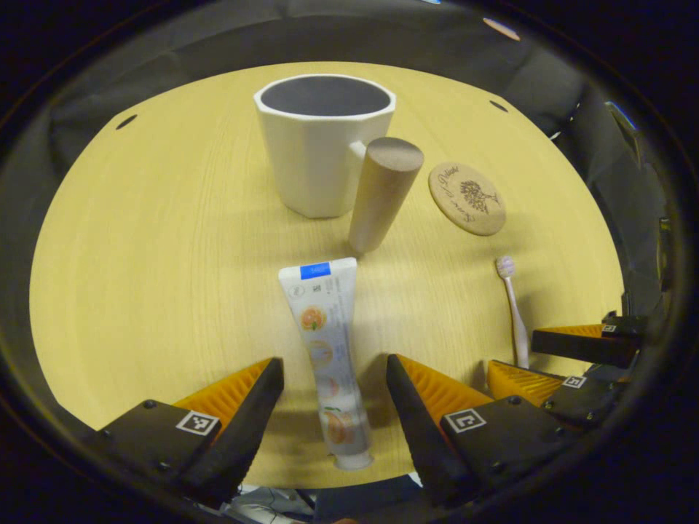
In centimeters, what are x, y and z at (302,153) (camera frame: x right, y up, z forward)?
(-2.4, 6.6, 11.0)

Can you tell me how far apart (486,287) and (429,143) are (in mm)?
198

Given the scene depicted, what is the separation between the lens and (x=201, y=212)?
174mm

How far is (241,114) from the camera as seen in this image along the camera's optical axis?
8.79 inches

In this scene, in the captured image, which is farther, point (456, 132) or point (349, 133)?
point (456, 132)

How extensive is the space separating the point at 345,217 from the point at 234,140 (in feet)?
0.55

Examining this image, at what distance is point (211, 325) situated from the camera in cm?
14.8

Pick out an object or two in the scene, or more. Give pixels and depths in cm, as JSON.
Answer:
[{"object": "cup", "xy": [322, 142], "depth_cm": 10.0}, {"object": "toothpaste", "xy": [326, 356], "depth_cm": 15.1}]

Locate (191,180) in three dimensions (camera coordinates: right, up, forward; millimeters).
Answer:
(-158, 97, 184)

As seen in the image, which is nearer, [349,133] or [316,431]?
[349,133]

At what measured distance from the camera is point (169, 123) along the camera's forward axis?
21.4 cm

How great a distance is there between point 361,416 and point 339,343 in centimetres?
6.8

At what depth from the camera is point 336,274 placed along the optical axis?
169 millimetres

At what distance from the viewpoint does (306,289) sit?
6.44 inches

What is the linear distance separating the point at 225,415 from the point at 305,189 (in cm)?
15.4

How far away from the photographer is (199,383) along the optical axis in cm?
13.0

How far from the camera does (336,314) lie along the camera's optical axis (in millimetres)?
162

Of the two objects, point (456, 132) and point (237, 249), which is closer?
point (237, 249)
